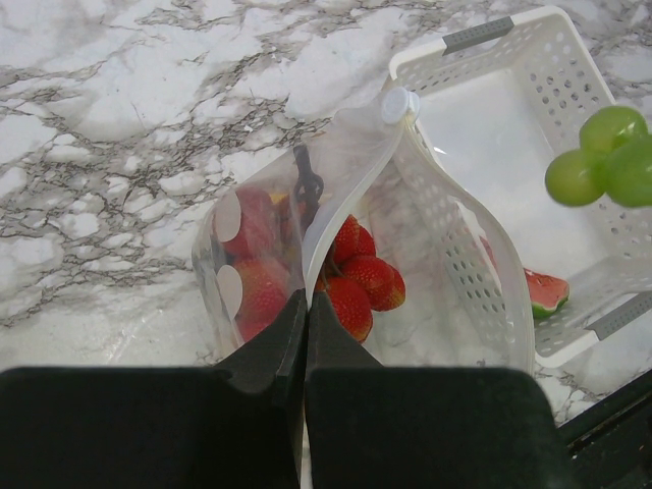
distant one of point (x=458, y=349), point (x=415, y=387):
Point (x=458, y=349)
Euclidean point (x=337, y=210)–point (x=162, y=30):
0.372 m
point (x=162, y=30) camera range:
0.394 m
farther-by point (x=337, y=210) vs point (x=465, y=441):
0.105 m
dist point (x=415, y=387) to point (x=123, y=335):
0.363 m
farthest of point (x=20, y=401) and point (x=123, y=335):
Point (x=123, y=335)
